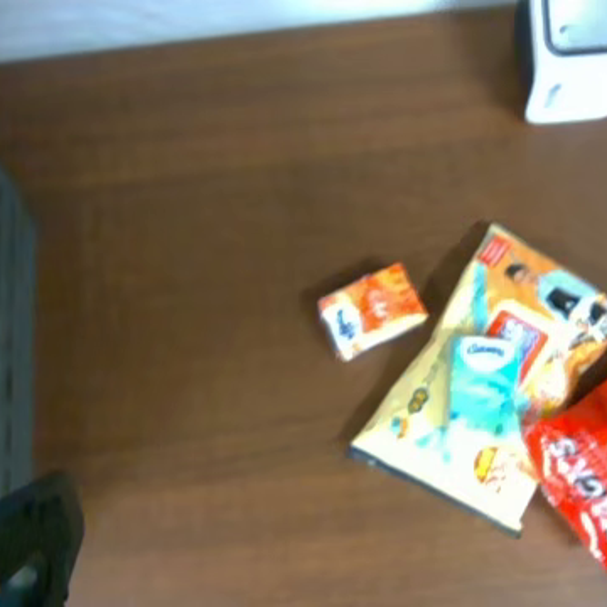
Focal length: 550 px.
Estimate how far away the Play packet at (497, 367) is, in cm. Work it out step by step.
Real size ≈ 20.2 cm
Edges: (434, 489), (553, 262)
Size in the image = √((553 − 434)² + (489 − 262)²) = 256 px
Depth = focal length × real size / size in the image = 550 × 20.2 / 256 = 43.4 cm
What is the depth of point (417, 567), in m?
0.41
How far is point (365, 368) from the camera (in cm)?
45.2
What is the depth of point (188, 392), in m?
0.45
